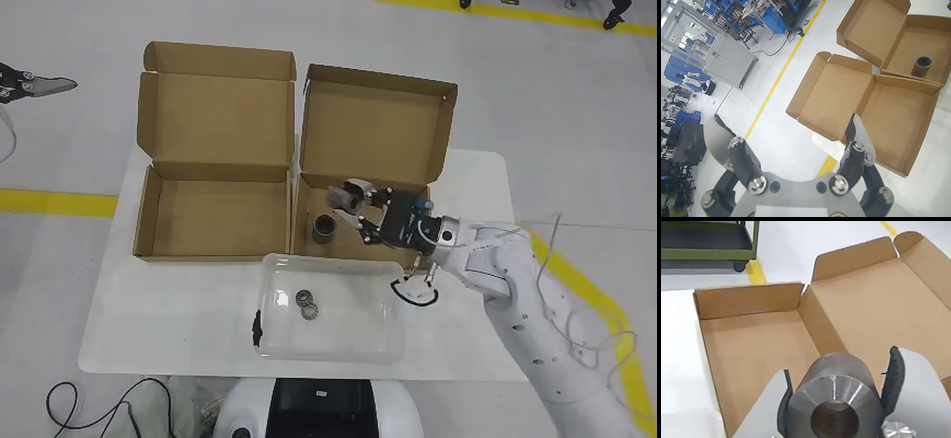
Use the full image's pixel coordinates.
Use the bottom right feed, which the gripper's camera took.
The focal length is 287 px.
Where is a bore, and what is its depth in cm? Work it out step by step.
Location: (834, 419)
Endpoints: (810, 422), (859, 422)
Apparent size = 859 − 810 = 49 px
Actual size ≈ 1.9 cm
Depth = focal length × actual size / apparent size = 287 × 1.9 / 49 = 11.1 cm
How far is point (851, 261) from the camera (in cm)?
56.2
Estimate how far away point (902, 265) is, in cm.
56.9
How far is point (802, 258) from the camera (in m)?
1.779
